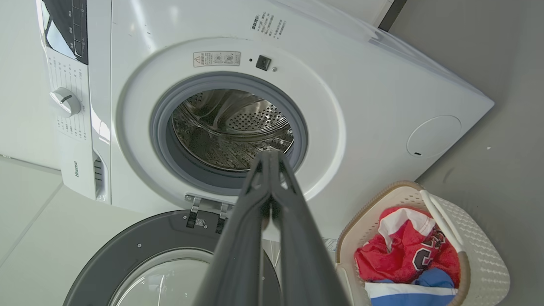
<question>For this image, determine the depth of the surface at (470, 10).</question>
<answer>Along the camera's viewing axis, the surface at (470, 10) is 610 mm out.</answer>
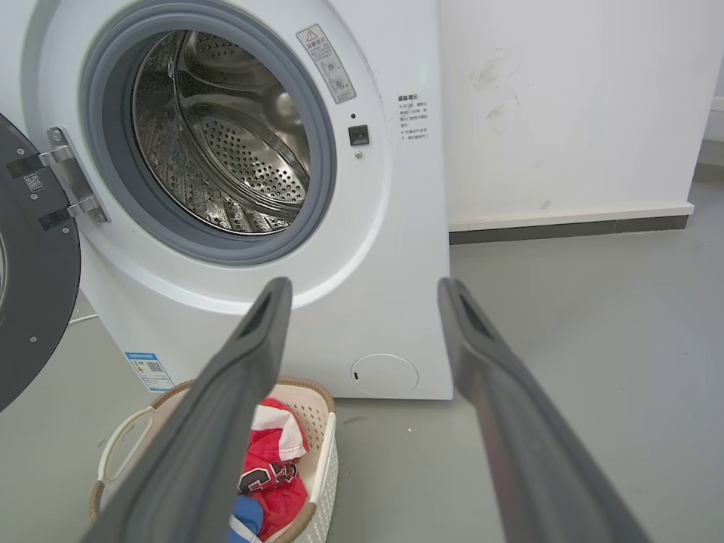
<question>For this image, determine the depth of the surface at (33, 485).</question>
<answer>Along the camera's viewing axis, the surface at (33, 485) is 657 mm out.</answer>
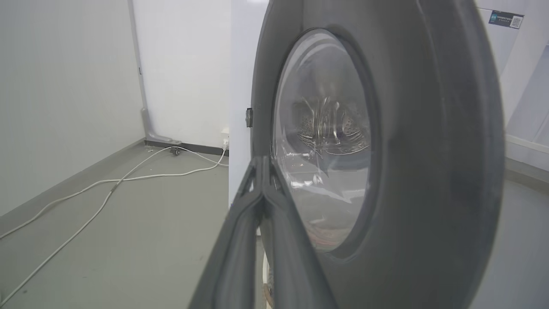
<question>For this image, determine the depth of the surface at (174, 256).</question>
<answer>Along the camera's viewing axis, the surface at (174, 256) is 670 mm out.</answer>
